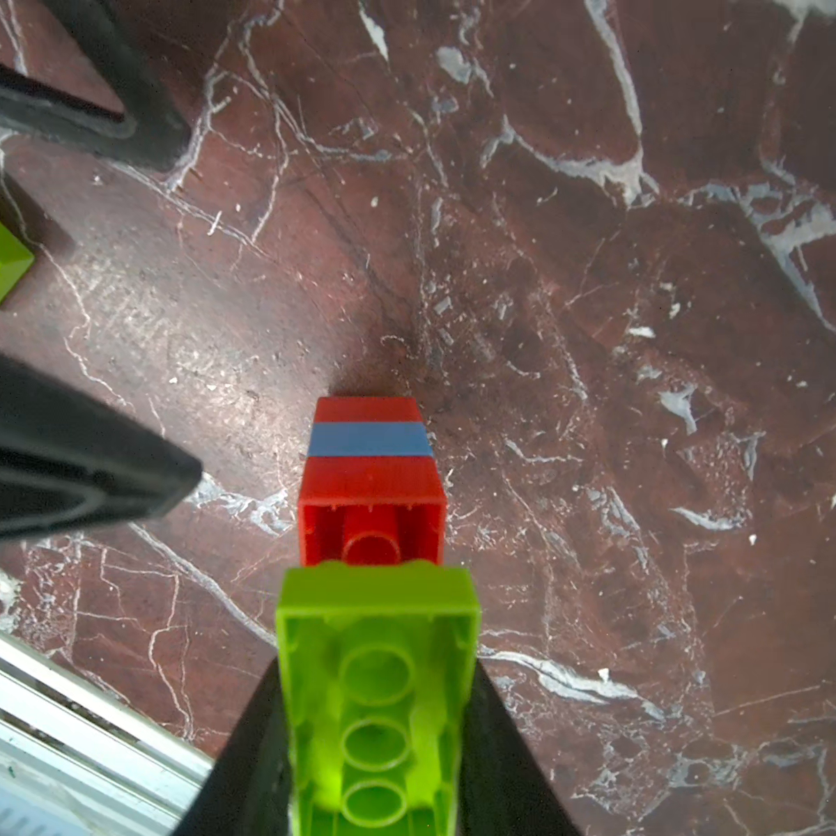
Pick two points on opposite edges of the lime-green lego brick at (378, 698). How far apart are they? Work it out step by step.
Actual size ≈ 3.1 cm
Edges: (284, 698), (468, 698)
Size in the image = 468 − 284 = 184 px
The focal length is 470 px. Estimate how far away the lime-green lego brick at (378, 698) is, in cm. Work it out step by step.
Distance from the camera = focal length × actual size / size in the image = 470 × 3.1 / 184 = 7.9 cm
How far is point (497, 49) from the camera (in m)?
0.156
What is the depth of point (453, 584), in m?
0.078
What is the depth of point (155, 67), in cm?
15.4
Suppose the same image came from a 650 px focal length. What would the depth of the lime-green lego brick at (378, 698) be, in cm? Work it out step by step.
Distance from the camera = focal length × actual size / size in the image = 650 × 3.1 / 184 = 11.0 cm
